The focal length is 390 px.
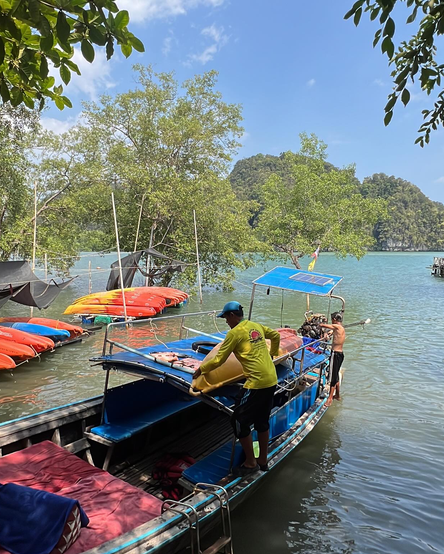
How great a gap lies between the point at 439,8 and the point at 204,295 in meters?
26.6

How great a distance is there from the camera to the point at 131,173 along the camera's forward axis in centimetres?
2315

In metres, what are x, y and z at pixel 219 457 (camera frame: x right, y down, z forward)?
(-0.03, 2.51, 5.37)

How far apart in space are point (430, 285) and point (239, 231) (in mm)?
23141

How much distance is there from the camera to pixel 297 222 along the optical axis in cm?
2819

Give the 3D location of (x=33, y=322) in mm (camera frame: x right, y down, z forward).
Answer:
(-7153, 1733, 14713)

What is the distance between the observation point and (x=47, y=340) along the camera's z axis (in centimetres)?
1270

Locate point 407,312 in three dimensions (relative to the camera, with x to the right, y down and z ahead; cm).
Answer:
(1068, 207, 2244)

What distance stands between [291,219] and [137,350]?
24.4m

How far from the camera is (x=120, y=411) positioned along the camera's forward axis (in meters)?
6.00

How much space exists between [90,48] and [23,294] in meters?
12.6

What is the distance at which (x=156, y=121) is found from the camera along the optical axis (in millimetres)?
24608

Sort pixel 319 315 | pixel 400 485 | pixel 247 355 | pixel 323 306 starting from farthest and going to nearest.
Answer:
1. pixel 323 306
2. pixel 319 315
3. pixel 400 485
4. pixel 247 355

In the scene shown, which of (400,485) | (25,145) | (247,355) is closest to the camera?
(247,355)

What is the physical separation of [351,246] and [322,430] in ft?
69.4

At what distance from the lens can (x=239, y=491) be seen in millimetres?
4541

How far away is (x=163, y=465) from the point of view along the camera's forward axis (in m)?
5.57

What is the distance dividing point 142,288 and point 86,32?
18275 millimetres

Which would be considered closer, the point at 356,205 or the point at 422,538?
the point at 422,538

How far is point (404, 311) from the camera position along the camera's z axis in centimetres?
2300

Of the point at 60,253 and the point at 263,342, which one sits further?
the point at 60,253

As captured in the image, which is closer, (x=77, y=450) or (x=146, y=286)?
(x=77, y=450)

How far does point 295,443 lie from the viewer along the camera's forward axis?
612cm
